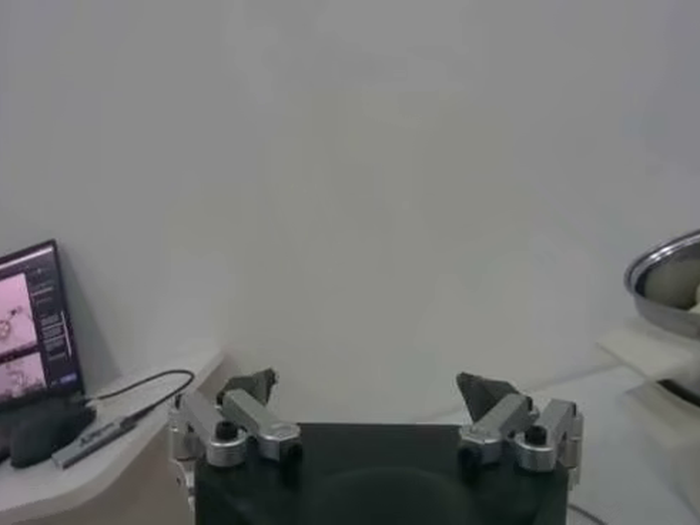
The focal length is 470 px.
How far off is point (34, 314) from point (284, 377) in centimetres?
42.1

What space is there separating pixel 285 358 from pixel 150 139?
401 mm

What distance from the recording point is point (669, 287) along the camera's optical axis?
0.46 meters

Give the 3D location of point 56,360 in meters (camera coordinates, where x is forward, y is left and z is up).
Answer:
(0.745, 0.471, -0.157)

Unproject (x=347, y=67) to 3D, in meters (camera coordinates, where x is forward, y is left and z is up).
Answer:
(0.668, 0.004, 0.277)

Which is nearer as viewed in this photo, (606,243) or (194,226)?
(606,243)

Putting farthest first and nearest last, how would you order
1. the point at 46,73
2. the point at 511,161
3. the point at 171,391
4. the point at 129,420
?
the point at 46,73 > the point at 511,161 > the point at 171,391 > the point at 129,420

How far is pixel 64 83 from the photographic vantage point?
72.8 cm

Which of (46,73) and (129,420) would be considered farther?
(46,73)

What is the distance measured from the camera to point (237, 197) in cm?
71.8

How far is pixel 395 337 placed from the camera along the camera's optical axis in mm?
720

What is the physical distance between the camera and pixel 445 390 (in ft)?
2.37

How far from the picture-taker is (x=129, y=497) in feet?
2.69

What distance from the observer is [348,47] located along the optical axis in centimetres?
66.4

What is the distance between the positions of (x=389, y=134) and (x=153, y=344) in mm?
507

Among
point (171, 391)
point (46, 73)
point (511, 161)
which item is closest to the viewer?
point (171, 391)

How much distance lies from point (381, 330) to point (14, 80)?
2.298 ft

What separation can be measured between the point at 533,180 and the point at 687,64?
0.23m

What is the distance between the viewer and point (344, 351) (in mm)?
733

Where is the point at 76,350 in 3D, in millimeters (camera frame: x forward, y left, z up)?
(750, 442, -141)

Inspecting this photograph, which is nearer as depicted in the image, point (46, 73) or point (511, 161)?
point (511, 161)

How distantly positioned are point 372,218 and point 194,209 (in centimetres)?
27.8

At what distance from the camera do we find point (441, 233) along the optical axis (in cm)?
68.7
